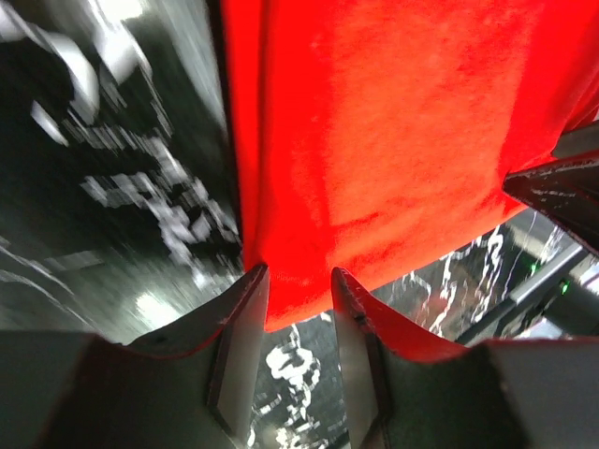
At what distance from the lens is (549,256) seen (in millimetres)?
401

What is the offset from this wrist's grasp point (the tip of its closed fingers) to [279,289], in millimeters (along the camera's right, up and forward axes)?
(-8, -8, 11)

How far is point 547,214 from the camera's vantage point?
198mm

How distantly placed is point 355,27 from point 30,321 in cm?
13.4

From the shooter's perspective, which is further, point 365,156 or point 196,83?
point 365,156

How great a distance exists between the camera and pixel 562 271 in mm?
441

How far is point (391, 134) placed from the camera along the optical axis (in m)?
0.146

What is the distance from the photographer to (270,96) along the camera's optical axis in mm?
110

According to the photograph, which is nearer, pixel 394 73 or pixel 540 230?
pixel 394 73

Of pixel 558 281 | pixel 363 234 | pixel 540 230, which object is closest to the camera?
pixel 363 234

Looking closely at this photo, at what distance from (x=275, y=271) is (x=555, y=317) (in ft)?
1.476

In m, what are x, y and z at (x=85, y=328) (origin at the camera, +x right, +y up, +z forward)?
(-0.073, -0.034, 0.122)

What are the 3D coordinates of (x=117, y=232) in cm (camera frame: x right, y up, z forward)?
(-5.5, -0.1, 10.9)

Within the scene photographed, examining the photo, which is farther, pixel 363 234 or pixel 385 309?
pixel 363 234

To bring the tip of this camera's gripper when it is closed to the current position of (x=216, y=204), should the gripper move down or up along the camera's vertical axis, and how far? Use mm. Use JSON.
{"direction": "up", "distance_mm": 27}

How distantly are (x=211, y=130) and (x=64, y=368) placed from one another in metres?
0.085

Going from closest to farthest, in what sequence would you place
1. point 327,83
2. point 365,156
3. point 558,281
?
point 327,83 → point 365,156 → point 558,281

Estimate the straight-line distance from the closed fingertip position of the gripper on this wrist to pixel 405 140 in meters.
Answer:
0.072

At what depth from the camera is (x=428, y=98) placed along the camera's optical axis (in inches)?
5.75

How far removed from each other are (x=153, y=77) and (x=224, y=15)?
0.078ft

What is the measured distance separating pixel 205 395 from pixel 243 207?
7.3 centimetres

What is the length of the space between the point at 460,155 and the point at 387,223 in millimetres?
50

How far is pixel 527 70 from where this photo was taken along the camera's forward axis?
17.2 centimetres

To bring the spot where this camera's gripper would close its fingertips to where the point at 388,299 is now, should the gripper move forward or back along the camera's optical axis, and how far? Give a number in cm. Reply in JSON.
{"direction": "forward", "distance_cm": 8.8}

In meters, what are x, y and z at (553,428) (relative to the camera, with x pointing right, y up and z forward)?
(0.020, -0.016, 0.029)

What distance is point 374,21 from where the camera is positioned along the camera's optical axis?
0.114 metres

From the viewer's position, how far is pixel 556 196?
18.9 centimetres
